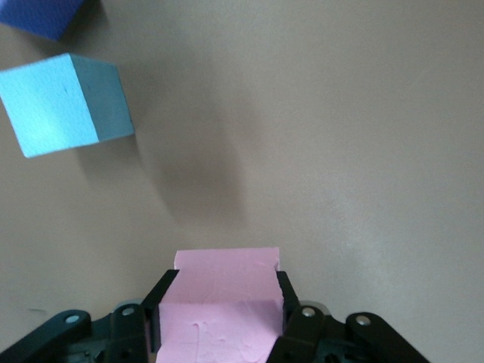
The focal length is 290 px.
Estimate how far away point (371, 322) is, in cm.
10.4
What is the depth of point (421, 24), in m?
0.226
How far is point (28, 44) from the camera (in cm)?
25.1
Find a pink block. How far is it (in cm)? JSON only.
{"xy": [221, 308], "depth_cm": 12.7}
